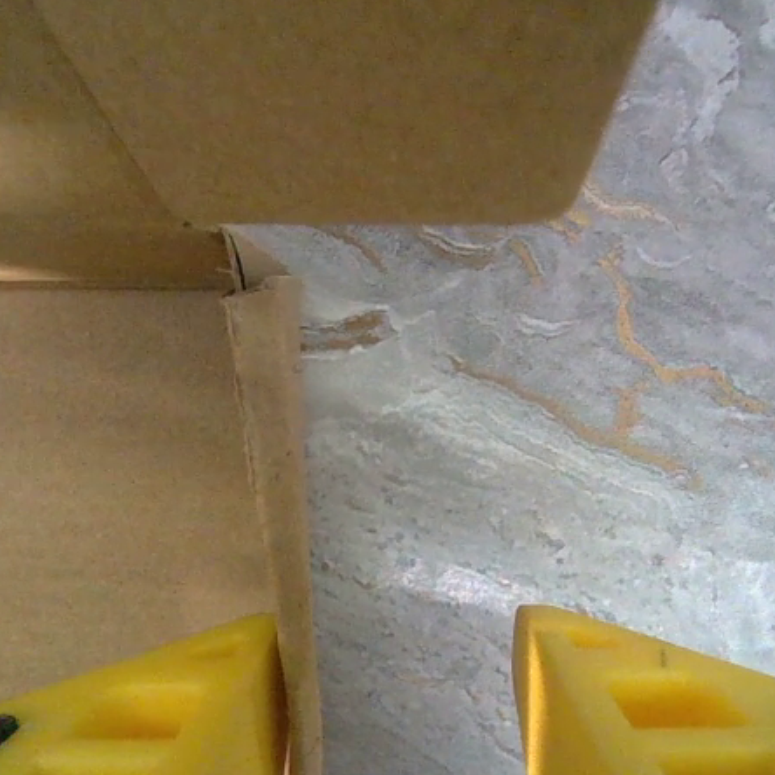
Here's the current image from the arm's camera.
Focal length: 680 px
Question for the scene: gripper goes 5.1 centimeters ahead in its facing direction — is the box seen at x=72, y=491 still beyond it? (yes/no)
No
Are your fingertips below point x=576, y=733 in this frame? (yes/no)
No
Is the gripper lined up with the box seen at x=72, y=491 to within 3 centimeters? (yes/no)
No
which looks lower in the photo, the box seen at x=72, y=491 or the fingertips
The fingertips
